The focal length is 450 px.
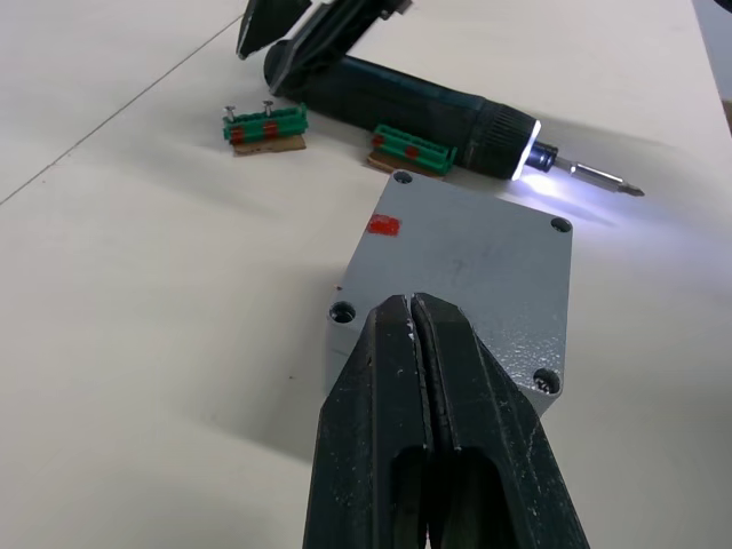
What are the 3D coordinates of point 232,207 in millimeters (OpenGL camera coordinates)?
(-70, 34, -238)

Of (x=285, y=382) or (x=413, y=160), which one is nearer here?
(x=285, y=382)

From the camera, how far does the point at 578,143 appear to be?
29.8 cm

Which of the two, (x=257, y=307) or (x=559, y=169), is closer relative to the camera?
(x=257, y=307)

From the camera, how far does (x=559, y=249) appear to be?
15.3cm

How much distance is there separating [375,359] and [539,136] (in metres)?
0.273

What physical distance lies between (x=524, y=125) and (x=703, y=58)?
0.960 ft

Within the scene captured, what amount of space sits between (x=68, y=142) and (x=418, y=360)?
275mm

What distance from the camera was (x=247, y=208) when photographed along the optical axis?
239 mm

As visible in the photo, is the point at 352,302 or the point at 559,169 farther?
the point at 559,169

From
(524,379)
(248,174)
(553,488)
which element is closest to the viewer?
(553,488)

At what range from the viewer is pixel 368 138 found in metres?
0.288

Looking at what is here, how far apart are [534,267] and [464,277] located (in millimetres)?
25

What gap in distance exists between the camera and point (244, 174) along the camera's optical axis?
10.01 inches

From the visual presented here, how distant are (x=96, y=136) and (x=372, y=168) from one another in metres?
0.164

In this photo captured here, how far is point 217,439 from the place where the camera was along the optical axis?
0.539ft

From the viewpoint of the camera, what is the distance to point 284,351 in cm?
18.8

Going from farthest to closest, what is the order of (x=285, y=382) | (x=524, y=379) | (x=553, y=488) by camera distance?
1. (x=285, y=382)
2. (x=524, y=379)
3. (x=553, y=488)

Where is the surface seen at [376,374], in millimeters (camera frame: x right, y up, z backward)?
(2, -15, -68)

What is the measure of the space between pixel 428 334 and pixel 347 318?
2.24 inches

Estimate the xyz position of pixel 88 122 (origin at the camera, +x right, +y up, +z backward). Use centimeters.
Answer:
(-16.8, 9.0, -27.1)

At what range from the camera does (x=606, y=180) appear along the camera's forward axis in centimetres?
25.6

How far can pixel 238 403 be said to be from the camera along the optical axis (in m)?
0.174
